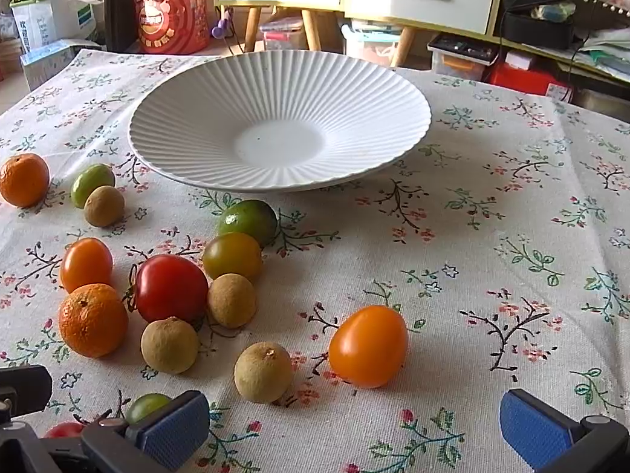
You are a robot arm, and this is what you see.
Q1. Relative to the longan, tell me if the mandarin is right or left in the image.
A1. Left

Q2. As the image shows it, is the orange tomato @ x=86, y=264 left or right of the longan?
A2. Left

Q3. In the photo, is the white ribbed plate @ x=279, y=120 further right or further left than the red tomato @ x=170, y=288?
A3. Right

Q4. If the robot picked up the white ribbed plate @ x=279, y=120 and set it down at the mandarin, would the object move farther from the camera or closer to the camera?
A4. Closer

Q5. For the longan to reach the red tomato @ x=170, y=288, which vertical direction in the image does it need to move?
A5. Up

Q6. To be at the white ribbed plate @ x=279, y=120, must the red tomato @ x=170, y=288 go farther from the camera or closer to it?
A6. Farther

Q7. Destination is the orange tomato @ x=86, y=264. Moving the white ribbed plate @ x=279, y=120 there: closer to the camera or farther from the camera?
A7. Closer

